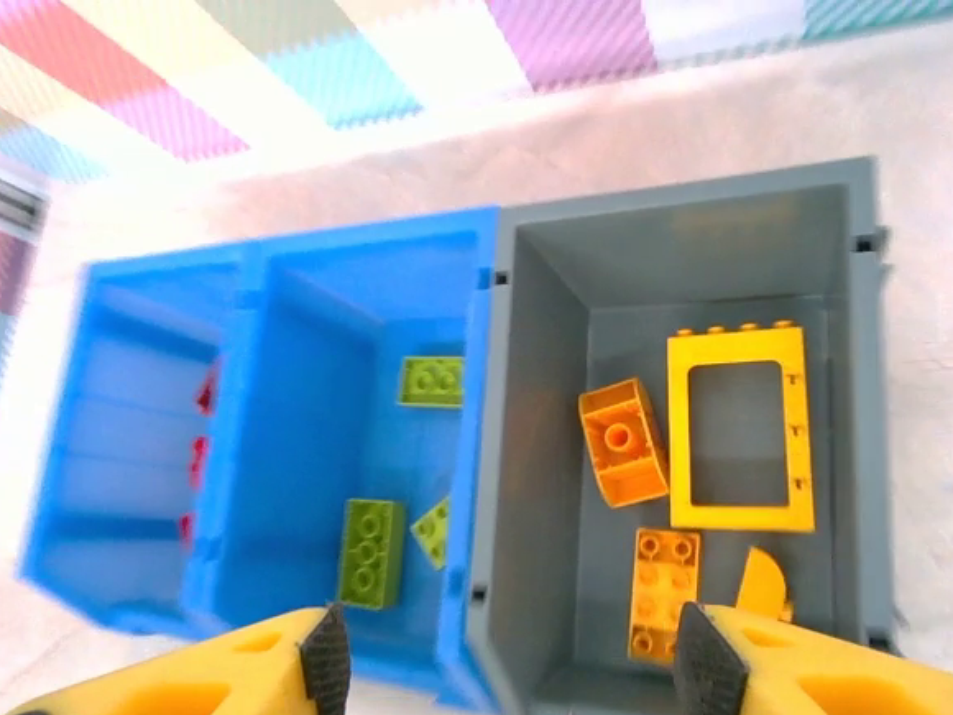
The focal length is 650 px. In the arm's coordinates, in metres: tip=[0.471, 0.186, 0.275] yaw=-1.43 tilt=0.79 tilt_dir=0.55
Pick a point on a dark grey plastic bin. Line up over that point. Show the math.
Dark grey plastic bin: at (689, 206)
Spot straight below the gripper: (698, 584)
Gap right in the image ≈ 0.019 m
Gap up in the image ≈ 0.152 m
Image right, in the arm's axes = (cos(yaw), sin(yaw)) = (cos(-1.43), sin(-1.43)) = (0.140, -0.990)
Image up, in the arm's axes = (-sin(yaw), cos(yaw)) = (0.990, 0.140)
Move = gap right × image right + gap up × image up = 0.019 × (0.140, -0.990) + 0.152 × (0.990, 0.140) = (0.153, 0.002) m
Target = tip + move = (0.471, 0.186) + (0.153, 0.002) = (0.624, 0.188) m
Distance to move = √(0.153² + 0.002²) = 0.153 m
Lined up before the move (within 0.02 m)? 0.153 ≥ 0.02, so no
